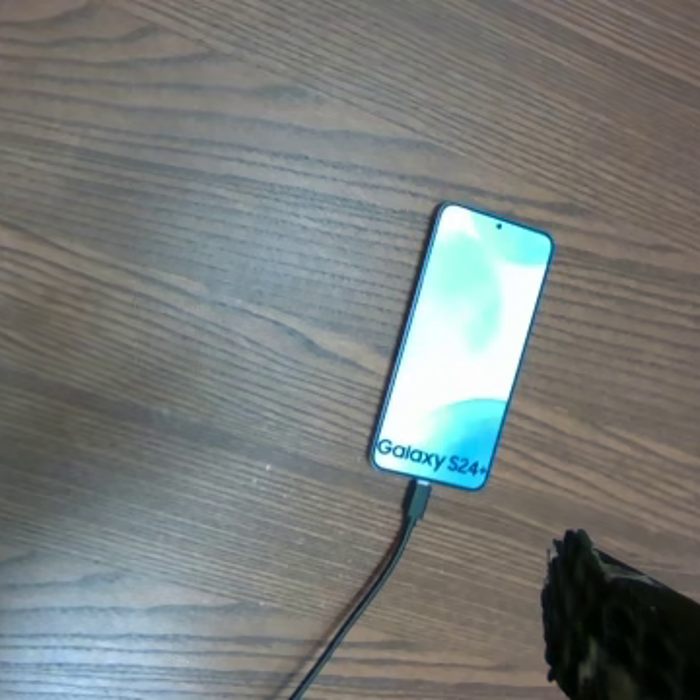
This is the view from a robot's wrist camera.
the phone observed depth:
36.1 centimetres
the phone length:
15.7 centimetres
